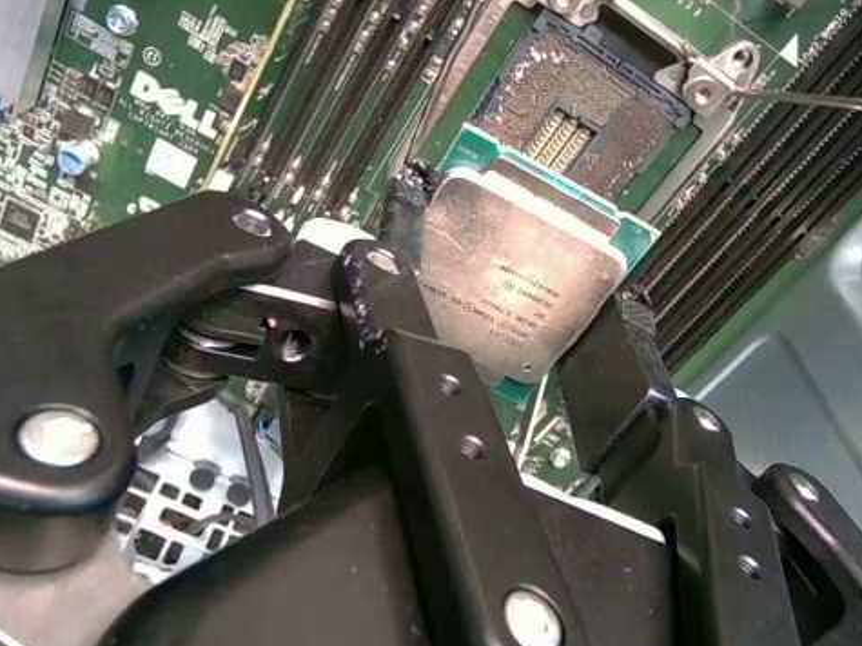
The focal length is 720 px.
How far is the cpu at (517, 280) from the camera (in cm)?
14.8
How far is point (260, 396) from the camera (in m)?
0.259
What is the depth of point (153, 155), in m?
0.217
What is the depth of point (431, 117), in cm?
20.5
